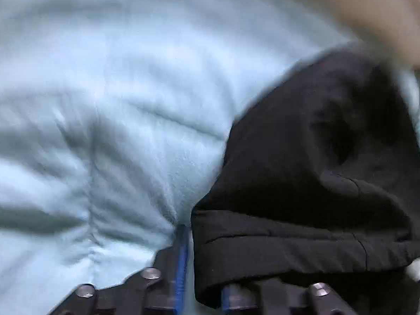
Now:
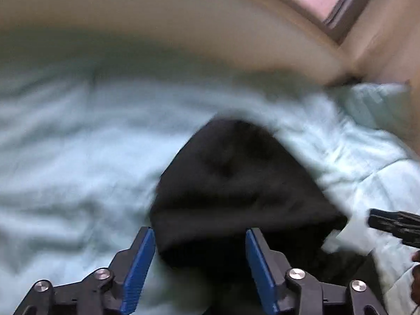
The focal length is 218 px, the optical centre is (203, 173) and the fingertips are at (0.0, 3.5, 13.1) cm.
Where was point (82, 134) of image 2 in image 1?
[120, 16]
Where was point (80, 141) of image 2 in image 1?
[113, 24]
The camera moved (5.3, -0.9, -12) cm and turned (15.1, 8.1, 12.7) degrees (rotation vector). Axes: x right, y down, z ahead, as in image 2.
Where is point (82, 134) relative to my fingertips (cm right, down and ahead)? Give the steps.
Match in image 1: (120, 16)
Lens distortion: too large to triangulate
Depth by eye: about 26.3 cm
Right of the camera: about -16.5 cm
Down from the camera: about -5.2 cm
Offset = (right, down, depth) - fingertips = (-16.5, -5.2, 26.3) - (0.0, 3.5, 13.1) = (-16.5, -8.7, 13.2) cm
Between the fingers? no
